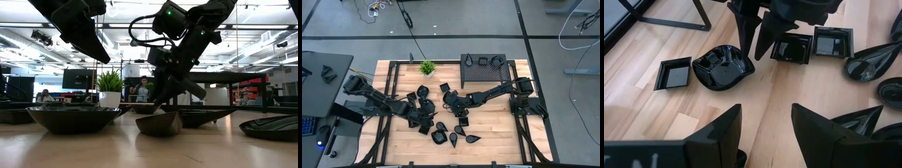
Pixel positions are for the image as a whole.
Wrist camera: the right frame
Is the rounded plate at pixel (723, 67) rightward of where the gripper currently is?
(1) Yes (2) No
2
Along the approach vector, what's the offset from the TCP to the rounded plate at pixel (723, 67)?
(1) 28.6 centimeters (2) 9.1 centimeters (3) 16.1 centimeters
3
